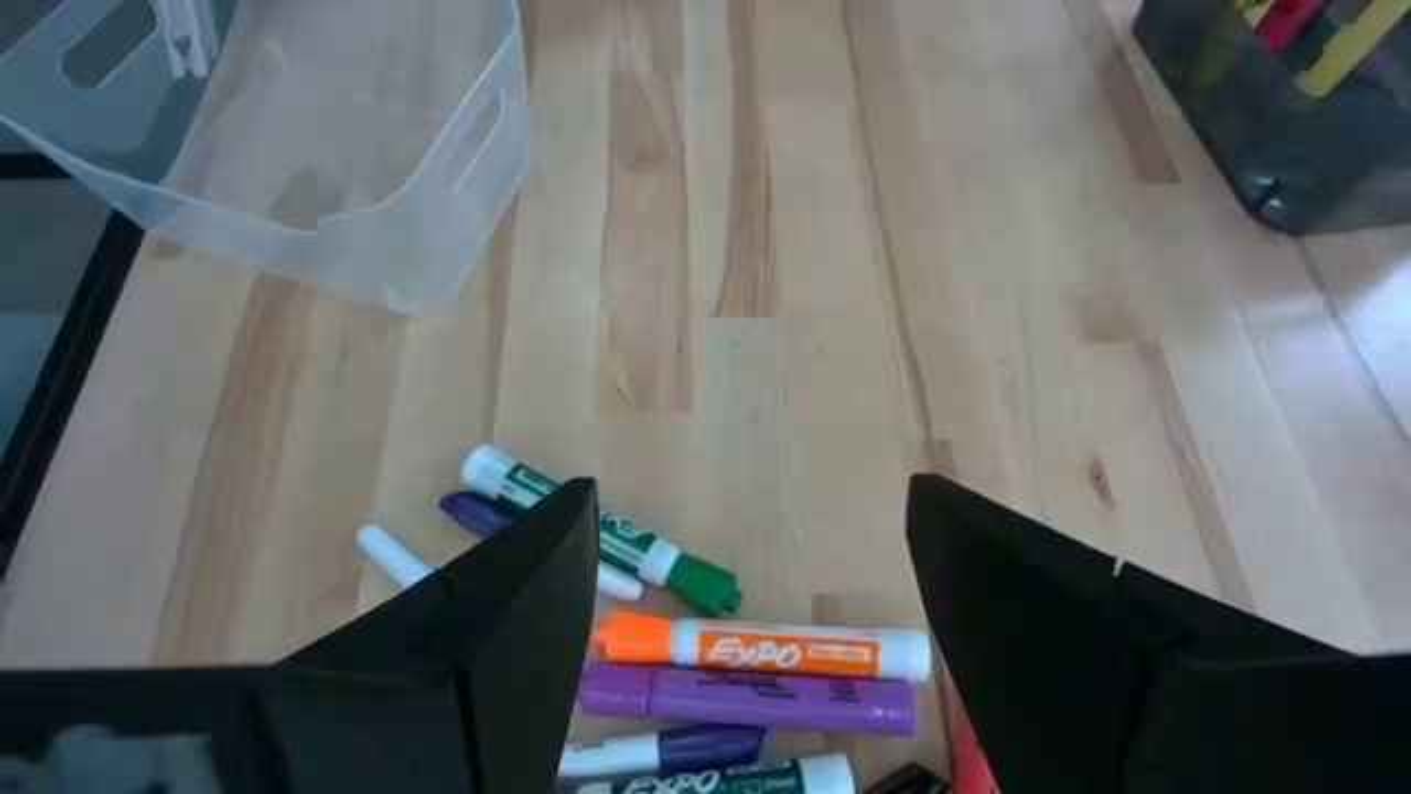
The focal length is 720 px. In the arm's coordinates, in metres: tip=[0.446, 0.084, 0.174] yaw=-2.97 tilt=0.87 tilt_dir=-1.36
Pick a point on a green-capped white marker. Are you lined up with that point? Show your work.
Green-capped white marker: pixel (497, 475)
Spot straight below the gripper: (752, 671)
Error right in the picture ≈ -0.098 m
Error up in the picture ≈ 0.073 m
Picture right, in the arm's axes = (cos(yaw), sin(yaw)) = (cos(-2.97), sin(-2.97)) = (-0.985, -0.171)
Picture up, in the arm's axes = (-sin(yaw), cos(yaw)) = (0.171, -0.985)
Move = error right × picture right + error up × picture up = -0.098 × (-0.985, -0.171) + 0.073 × (0.171, -0.985) = (0.109, -0.055) m
Goal = tip + move = (0.446, 0.084) + (0.109, -0.055) = (0.555, 0.029) m
Length of the move = √(0.109² + (-0.055)²) = 0.122 m
Lined up (within 0.02 m)? 0.122 ≥ 0.02, so no
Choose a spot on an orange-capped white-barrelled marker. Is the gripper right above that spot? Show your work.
Orange-capped white-barrelled marker: pixel (640, 638)
Spot straight below the gripper: (752, 671)
Error right in the picture ≈ -0.040 m
Error up in the picture ≈ 0.011 m
Picture right, in the arm's axes = (cos(yaw), sin(yaw)) = (cos(-2.97), sin(-2.97)) = (-0.985, -0.171)
Picture up, in the arm's axes = (-sin(yaw), cos(yaw)) = (0.171, -0.985)
Move = error right × picture right + error up × picture up = -0.040 × (-0.985, -0.171) + 0.011 × (0.171, -0.985) = (0.041, -0.004) m
Goal = tip + move = (0.446, 0.084) + (0.041, -0.004) = (0.487, 0.080) m
Length of the move = √(0.041² + (-0.004)²) = 0.041 m
Lined up (within 0.02 m)? 0.041 ≥ 0.02, so no
